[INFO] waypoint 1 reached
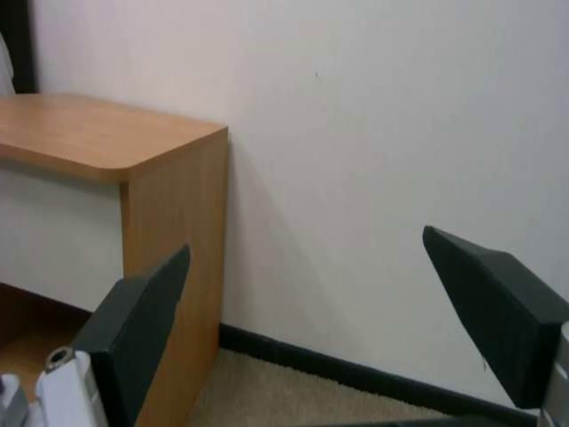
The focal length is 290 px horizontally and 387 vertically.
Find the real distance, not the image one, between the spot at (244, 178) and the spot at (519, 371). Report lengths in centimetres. 60.7 cm
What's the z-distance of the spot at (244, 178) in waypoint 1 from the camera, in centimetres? 65.8 cm
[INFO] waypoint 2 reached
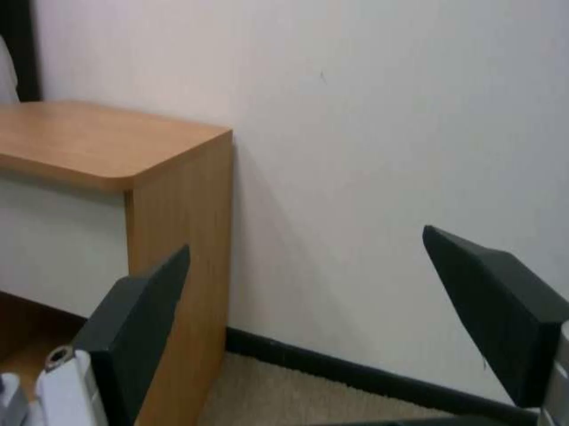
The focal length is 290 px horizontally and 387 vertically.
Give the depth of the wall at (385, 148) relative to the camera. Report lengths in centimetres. 57.6 cm
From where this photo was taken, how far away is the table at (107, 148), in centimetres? 39.7 cm
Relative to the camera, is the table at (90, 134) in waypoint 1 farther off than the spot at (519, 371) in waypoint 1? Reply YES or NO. YES
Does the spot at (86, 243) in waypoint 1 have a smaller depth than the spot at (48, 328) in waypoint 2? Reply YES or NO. YES
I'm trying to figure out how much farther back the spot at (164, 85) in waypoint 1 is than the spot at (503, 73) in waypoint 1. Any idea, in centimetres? 13.2 cm
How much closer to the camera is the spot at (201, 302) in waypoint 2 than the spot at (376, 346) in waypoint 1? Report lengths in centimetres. 13.5 cm
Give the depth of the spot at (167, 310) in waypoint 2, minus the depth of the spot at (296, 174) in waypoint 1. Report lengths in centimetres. -52.6 cm
